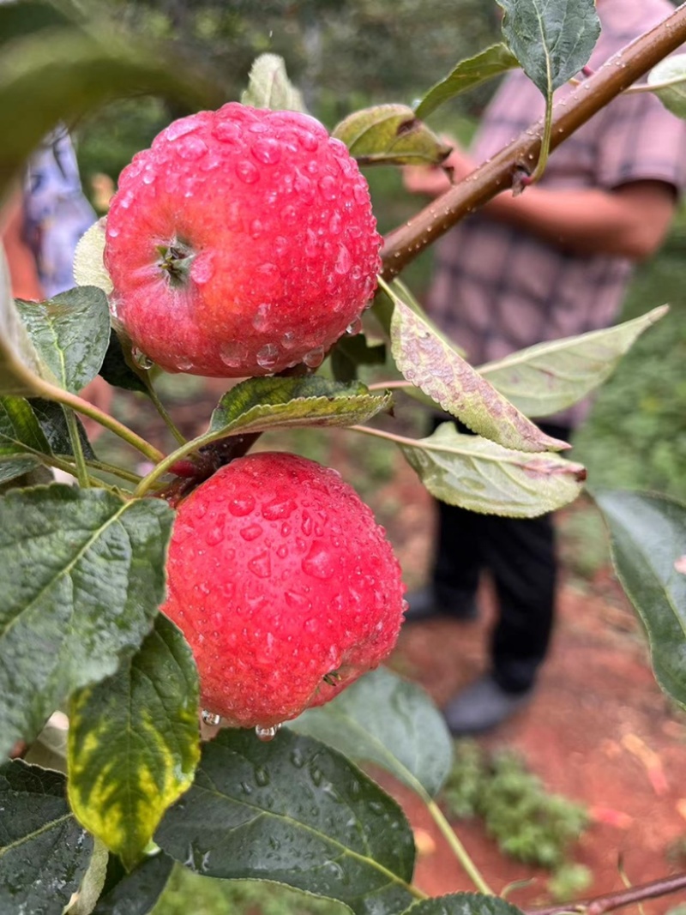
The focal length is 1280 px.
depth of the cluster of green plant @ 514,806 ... 3.4 metres
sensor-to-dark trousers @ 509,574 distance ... 3.5 metres
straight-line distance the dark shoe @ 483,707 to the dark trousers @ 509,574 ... 0.5 metres
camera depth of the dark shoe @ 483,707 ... 3.7 metres
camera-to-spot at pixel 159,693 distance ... 1.6 metres
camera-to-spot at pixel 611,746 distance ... 3.7 metres
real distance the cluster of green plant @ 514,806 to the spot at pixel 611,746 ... 0.4 metres
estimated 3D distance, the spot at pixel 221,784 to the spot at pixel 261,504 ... 0.4 metres
